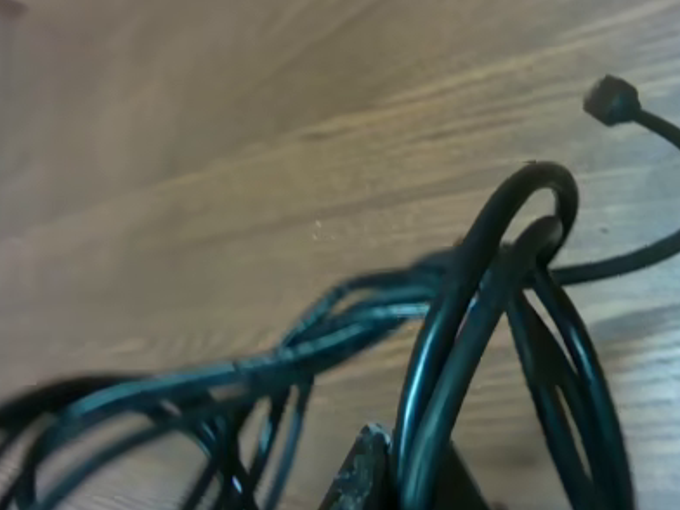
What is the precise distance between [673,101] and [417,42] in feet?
0.621

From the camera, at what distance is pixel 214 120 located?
0.568m

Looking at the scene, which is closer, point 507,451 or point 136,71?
point 507,451

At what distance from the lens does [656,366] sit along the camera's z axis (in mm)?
269

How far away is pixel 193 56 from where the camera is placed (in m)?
0.609

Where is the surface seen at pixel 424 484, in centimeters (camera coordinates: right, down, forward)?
(1.1, 3.0, 7.3)

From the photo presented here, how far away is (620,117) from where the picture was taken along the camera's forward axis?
0.967ft

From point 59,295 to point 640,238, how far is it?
0.699 meters

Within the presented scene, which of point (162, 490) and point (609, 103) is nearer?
point (609, 103)

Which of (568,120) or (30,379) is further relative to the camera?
(30,379)

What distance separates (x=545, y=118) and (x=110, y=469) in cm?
56.3

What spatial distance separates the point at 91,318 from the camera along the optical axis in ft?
2.277

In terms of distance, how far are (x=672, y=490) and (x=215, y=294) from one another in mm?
398

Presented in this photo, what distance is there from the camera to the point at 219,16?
58.4 centimetres

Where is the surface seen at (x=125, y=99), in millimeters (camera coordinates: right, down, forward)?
(-248, -183, 701)

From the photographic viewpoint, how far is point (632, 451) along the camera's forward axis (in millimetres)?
274

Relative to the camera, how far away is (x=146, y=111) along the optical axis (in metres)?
0.662

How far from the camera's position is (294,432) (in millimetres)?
446

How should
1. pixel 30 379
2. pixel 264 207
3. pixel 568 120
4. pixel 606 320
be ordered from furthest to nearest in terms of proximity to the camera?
pixel 30 379, pixel 264 207, pixel 568 120, pixel 606 320

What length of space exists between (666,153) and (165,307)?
47.6 centimetres

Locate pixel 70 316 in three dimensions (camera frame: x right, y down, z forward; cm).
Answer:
(-32.2, 7.4, 73.3)

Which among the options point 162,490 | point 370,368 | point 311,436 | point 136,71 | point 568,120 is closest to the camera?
point 568,120

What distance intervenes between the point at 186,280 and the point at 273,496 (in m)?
0.223
